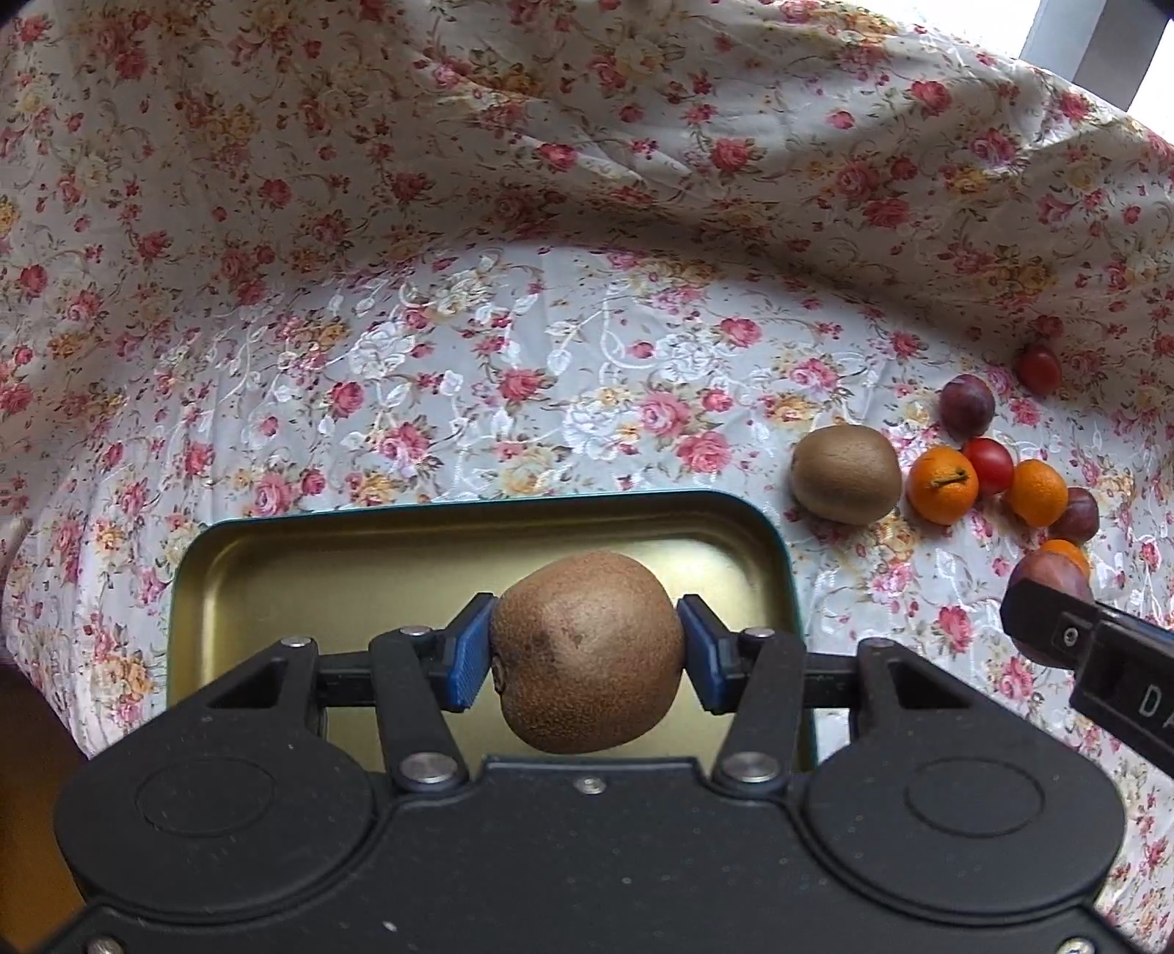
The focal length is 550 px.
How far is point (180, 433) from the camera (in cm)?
30.6
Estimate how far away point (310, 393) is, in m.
0.315
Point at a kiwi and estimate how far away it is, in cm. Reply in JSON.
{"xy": [588, 654], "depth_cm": 11.6}
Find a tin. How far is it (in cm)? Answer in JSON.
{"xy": [309, 558], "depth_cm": 26.5}
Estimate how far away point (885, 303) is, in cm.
33.7
